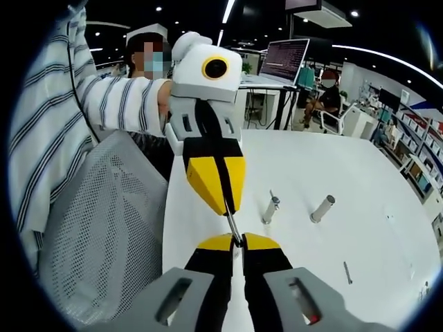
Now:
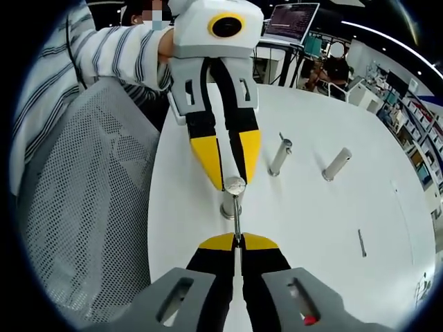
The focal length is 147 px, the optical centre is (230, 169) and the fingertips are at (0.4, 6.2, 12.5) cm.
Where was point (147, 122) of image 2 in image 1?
[157, 173]
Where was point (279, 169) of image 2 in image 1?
[271, 218]
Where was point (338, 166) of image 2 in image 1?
[323, 210]
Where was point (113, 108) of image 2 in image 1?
[127, 160]
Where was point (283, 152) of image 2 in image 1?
[272, 206]
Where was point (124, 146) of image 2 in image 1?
[138, 194]
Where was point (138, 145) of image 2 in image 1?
[149, 193]
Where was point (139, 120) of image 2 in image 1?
[149, 170]
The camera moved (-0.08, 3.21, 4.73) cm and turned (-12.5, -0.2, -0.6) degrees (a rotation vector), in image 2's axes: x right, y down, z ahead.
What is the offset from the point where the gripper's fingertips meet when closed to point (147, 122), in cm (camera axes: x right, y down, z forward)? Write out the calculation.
Same point in image 1: (157, 173)
Lens distortion: too large to triangulate
Estimated depth ≈ 23.9 cm
Right of the camera ≈ -15.8 cm
Down from the camera ≈ -8.9 cm
From the fingertips = (right, down, depth) − fingertips = (-15.8, -8.9, 23.9) − (0.4, 6.2, 12.5) = (-16.2, -15.1, 11.4) cm
Is that point where the fingertips would close? no
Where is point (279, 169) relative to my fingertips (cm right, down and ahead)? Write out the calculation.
Same point in image 1: (271, 218)
Lens distortion: too large to triangulate
Estimated depth ≈ 20.7 cm
Right of the camera ≈ 7.3 cm
Down from the camera ≈ 0.0 cm
From the fingertips = (right, down, depth) − fingertips = (7.3, 0.0, 20.7) − (0.4, 6.2, 12.5) = (6.9, -6.2, 8.2) cm
Is that point where the fingertips would close? no
